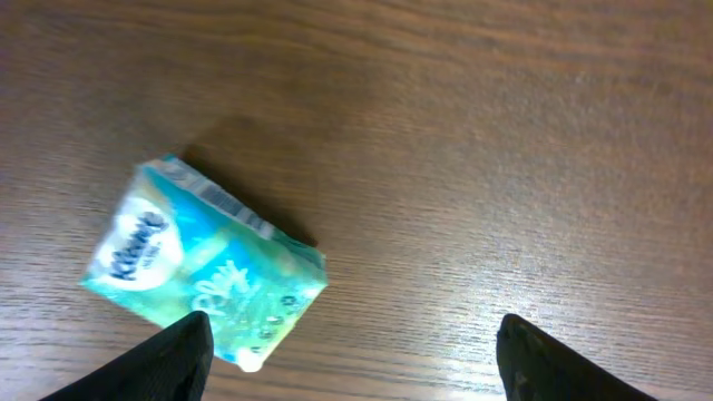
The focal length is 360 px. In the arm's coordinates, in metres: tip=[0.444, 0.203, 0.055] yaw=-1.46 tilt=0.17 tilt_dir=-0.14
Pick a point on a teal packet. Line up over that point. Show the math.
Teal packet: at (192, 255)
Going straight down, the gripper lands at: (347, 241)
Offset right in the picture ≈ -0.051 m
Offset up in the picture ≈ 0.010 m (as if seen from straight overhead; perspective puts the point's pixel below the landing spot)
Picture right, in the arm's axes = (cos(yaw), sin(yaw)) = (cos(-1.46), sin(-1.46)) = (0.111, -0.994)
Picture up, in the arm's axes = (-sin(yaw), cos(yaw)) = (0.994, 0.111)
Move = offset right · picture right + offset up · picture up = -0.051 · (0.111, -0.994) + 0.010 · (0.994, 0.111) = (0.004, 0.052) m
New position = tip + move = (0.444, 0.203) + (0.004, 0.052) = (0.448, 0.255) m
Distance to move = √(0.004² + 0.052²) = 0.052 m
Lined up before the move (within 0.02 m)? 0.052 ≥ 0.02, so no
